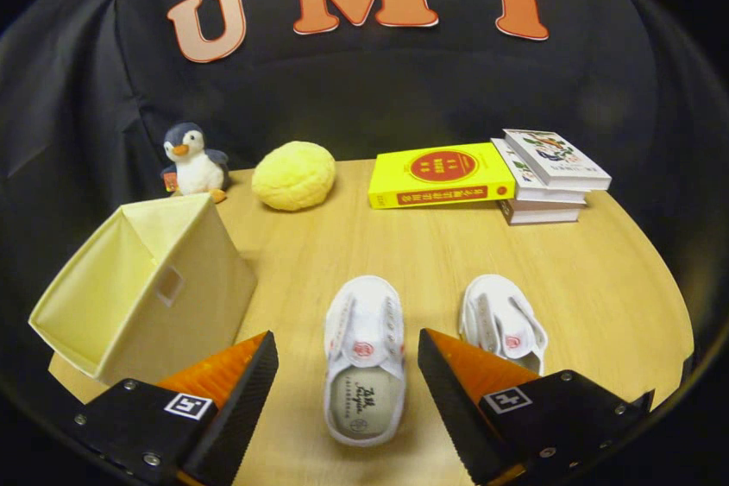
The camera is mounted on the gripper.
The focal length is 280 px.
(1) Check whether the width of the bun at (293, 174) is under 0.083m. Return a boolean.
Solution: false
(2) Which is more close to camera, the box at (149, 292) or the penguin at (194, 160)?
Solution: The box, I think.
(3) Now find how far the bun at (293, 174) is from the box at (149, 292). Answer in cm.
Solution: Looks like 36.4cm.
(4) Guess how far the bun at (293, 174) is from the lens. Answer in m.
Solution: Around 0.510m.
